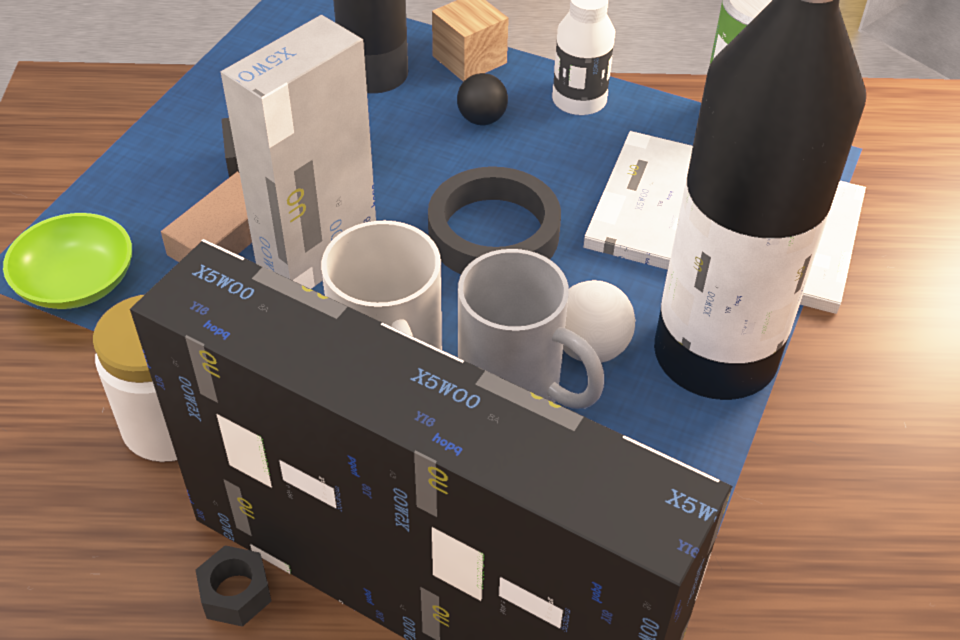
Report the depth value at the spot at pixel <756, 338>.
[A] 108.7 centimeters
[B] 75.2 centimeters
[B] 75.2 centimeters
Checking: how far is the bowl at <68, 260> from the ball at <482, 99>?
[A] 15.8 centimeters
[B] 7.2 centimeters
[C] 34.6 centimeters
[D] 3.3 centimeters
[C] 34.6 centimeters
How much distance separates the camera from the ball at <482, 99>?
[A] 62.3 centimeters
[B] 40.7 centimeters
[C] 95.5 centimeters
[C] 95.5 centimeters
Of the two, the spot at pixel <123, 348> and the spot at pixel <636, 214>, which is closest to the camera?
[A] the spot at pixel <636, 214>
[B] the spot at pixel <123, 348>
[B] the spot at pixel <123, 348>
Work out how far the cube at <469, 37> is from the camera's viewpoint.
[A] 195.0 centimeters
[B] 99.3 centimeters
[B] 99.3 centimeters
